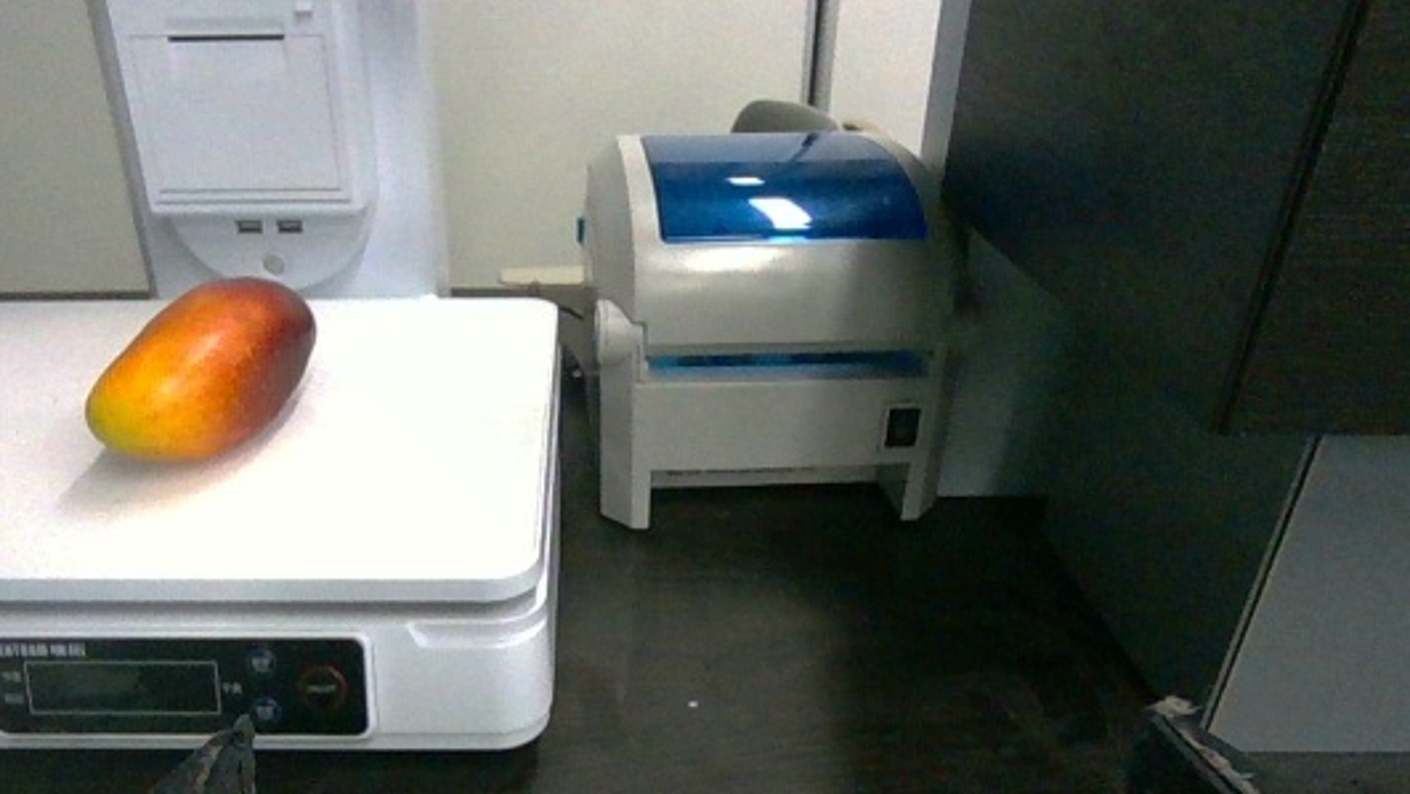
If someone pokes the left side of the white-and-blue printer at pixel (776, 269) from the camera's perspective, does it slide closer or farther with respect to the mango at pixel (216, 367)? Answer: Farther.
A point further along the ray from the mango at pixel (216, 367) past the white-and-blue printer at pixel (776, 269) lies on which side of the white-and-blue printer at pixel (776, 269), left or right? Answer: Right.
